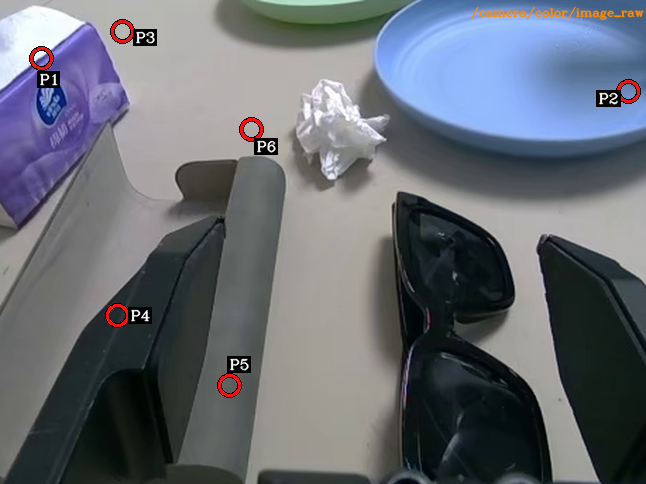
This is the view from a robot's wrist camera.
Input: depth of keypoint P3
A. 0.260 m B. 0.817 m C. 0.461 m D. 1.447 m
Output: C
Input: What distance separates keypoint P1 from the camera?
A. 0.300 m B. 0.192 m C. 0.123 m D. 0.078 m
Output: A
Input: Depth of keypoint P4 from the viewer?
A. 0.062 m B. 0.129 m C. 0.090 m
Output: C
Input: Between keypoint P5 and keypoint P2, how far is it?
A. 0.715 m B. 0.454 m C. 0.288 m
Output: C
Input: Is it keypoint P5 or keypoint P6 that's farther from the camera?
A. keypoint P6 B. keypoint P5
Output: A
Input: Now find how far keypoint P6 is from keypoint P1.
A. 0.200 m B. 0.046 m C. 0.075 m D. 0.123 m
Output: D
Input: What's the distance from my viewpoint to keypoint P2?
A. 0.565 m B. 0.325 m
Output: B
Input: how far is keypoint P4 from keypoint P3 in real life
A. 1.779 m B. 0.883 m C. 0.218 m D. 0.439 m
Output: D
